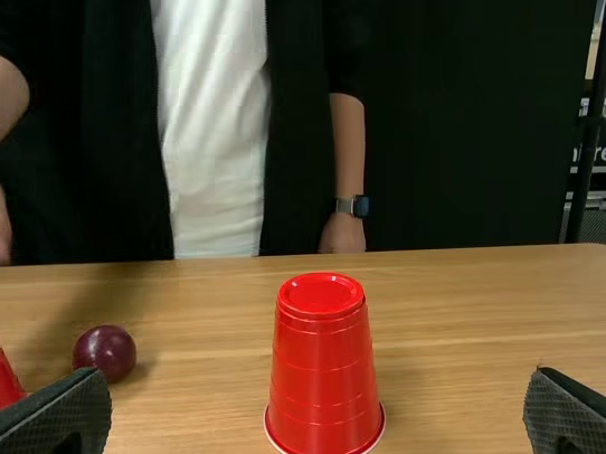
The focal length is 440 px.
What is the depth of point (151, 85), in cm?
59.6
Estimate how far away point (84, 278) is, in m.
0.60
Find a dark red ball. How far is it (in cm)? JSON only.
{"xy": [104, 350], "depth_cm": 38.4}
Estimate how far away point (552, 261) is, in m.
0.60
